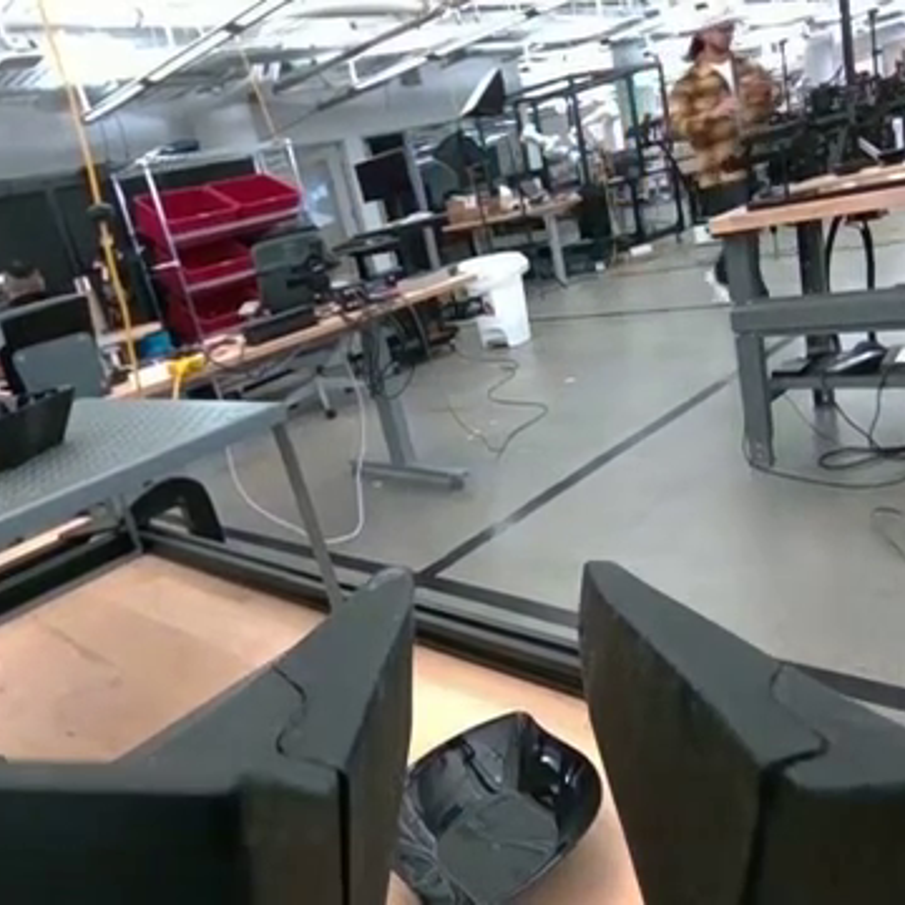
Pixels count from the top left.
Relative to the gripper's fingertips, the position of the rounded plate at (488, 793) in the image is lower.
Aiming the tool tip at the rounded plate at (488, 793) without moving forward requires 2.1 cm right and 18.3 cm down.
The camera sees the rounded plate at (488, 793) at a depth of 32.2 cm.
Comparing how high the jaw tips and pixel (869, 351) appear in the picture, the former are lower.
